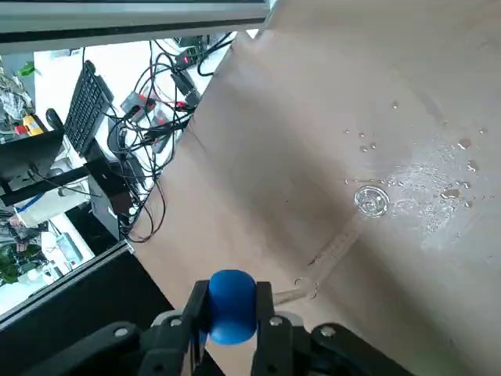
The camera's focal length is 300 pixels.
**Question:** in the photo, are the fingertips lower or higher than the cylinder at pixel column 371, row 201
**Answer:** lower

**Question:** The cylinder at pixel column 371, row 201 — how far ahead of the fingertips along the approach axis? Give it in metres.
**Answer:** 0.375m

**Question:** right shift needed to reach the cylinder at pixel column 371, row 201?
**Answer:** yes

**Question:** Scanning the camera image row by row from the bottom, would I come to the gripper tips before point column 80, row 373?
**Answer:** no

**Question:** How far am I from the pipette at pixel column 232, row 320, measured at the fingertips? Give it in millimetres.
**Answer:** 26mm

